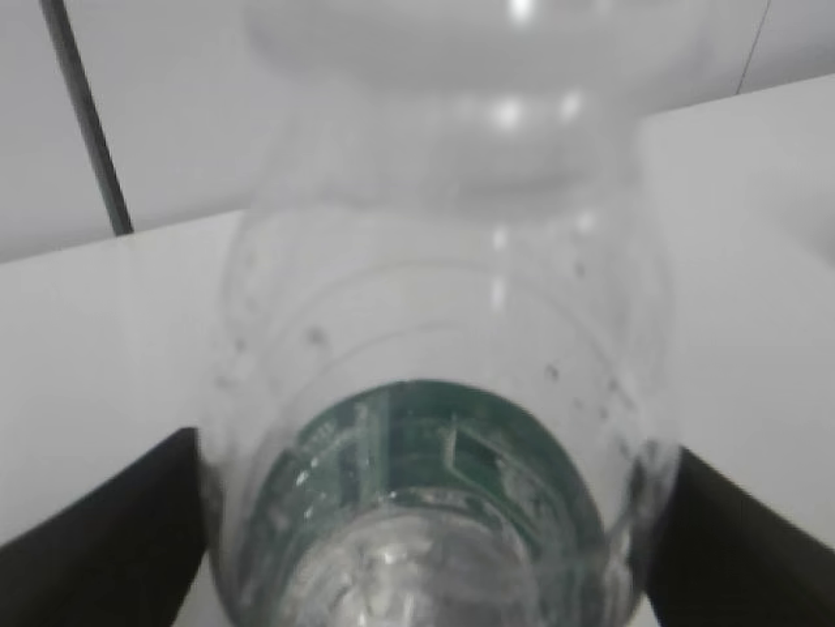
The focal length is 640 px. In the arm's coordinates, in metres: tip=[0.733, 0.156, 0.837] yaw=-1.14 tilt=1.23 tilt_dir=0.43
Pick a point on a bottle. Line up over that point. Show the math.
Bottle: at (372, 280)
Where the gripper would land: (427, 622)
Error right in the picture ≈ -0.023 m
Error up in the picture ≈ 0.139 m
Picture right, in the arm's axes = (cos(yaw), sin(yaw)) = (cos(-1.14), sin(-1.14)) = (0.418, -0.909)
Picture up, in the arm's axes = (-sin(yaw), cos(yaw)) = (0.909, 0.418)
Move = error right × picture right + error up × picture up = -0.023 × (0.418, -0.909) + 0.139 × (0.909, 0.418) = (0.117, 0.079) m
Target = tip + move = (0.733, 0.156) + (0.117, 0.079) = (0.850, 0.235) m
Length of the move = √(0.117² + 0.079²) = 0.141 m
Already lined up (within 0.02 m)? 0.141 ≥ 0.02, so no
